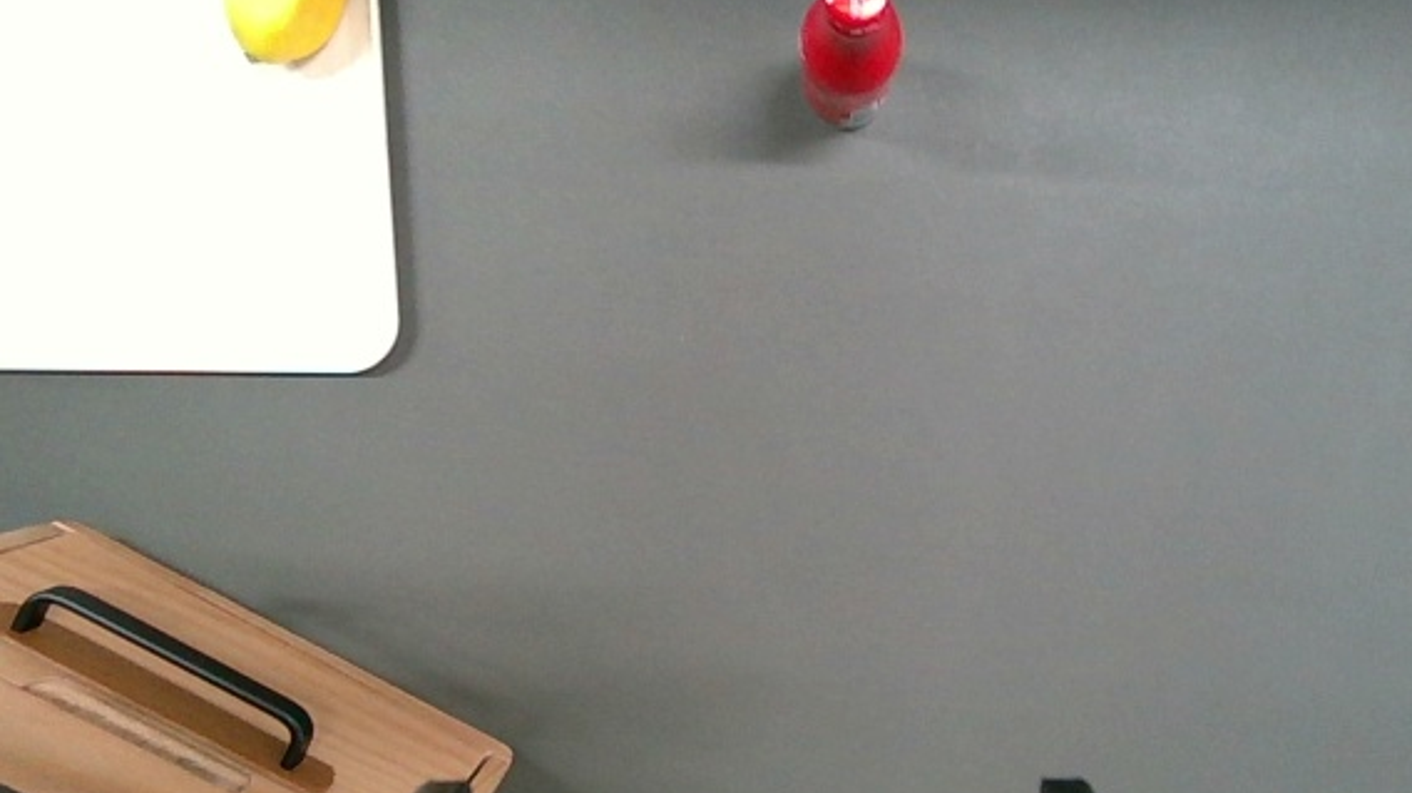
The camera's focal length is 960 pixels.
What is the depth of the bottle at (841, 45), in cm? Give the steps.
True size ≈ 5.0 cm
Edges: (801, 45), (903, 45)
Apparent size = 903 - 801 = 102 px
Depth = focal length × true size / apparent size = 960 × 5.0 / 102 = 47.1 cm
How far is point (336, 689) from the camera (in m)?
0.583
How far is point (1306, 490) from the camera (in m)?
0.620
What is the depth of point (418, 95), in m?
0.584
